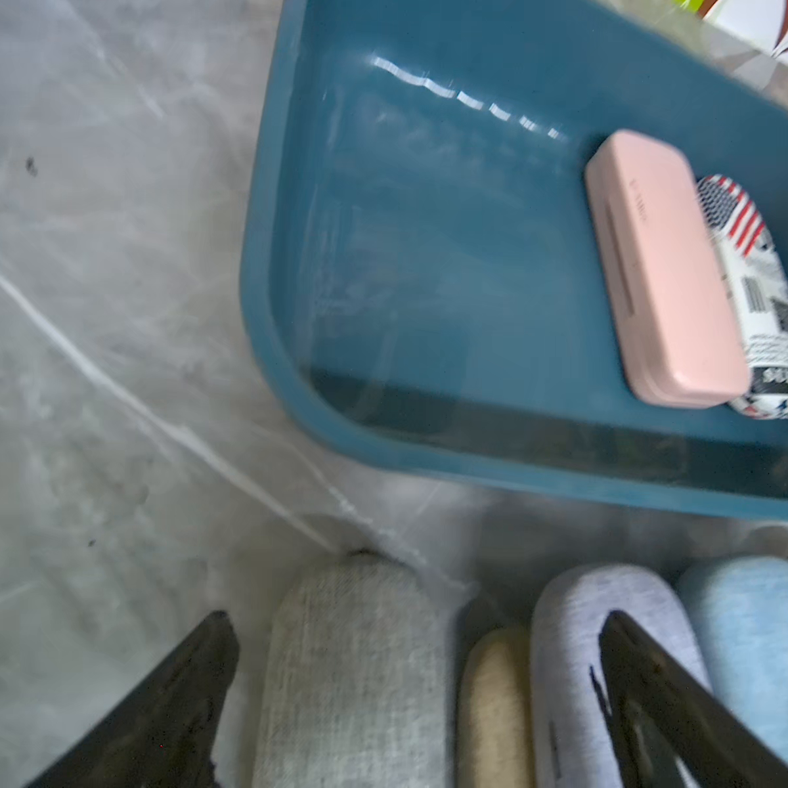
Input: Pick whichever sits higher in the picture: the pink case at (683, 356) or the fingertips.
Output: The pink case at (683, 356)
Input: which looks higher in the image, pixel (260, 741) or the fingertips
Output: The fingertips
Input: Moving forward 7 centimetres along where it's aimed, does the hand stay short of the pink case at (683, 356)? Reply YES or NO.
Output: YES
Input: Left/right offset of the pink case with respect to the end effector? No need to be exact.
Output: Right 14 centimetres
